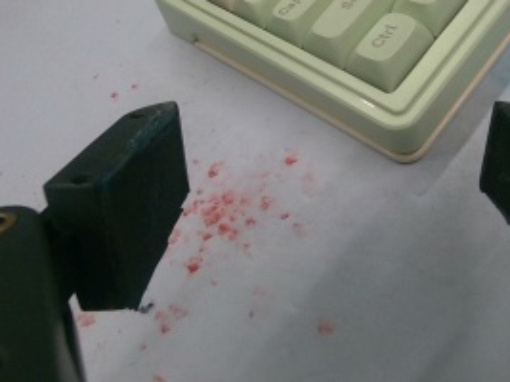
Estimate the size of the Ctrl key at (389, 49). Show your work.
Physical size ≈ 2.2 cm
Edges: (366, 79), (414, 19)
Apparent size = √((414 - 366)² + (79 - 19)²) = 77 px
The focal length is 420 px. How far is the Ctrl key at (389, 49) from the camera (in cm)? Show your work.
Depth = focal length × physical size / apparent size = 420 × 2.2 / 77 = 12.0 cm
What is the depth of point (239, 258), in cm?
13.9
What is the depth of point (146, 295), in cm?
14.5
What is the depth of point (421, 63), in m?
0.122
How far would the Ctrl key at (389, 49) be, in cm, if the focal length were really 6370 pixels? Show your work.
Depth = focal length × physical size / apparent size = 6370 × 2.2 / 77 = 182.0 cm
